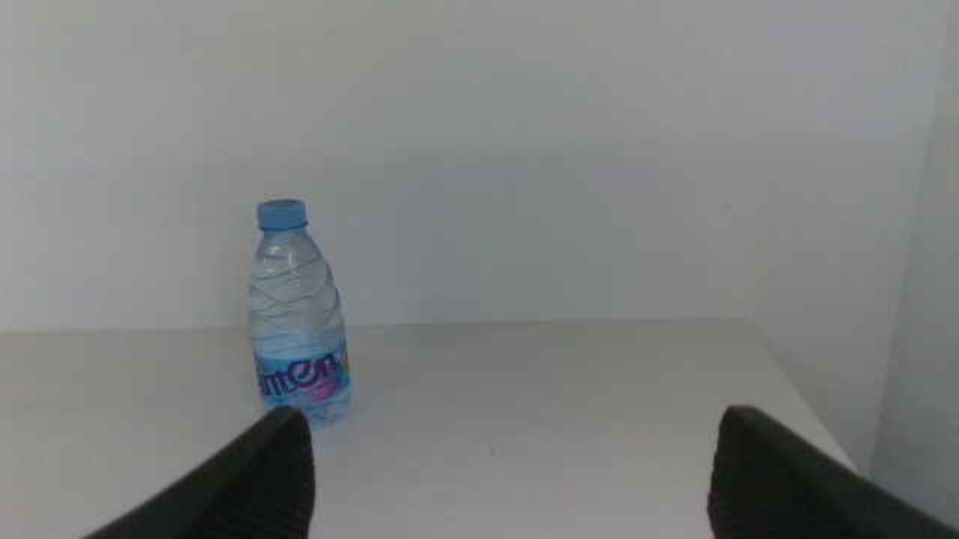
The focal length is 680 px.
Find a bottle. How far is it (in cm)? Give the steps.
Location: (297, 334)
Endpoints: (250, 319), (340, 309)
Apparent span = √((340 - 250)² + (319 - 309)²) = 91 px
True span ≈ 6.2 cm
Depth = focal length · true span / apparent span = 680 · 6.2 / 91 = 46.3 cm
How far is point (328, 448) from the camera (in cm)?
46.6
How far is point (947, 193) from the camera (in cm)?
56.7
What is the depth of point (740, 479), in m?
0.106
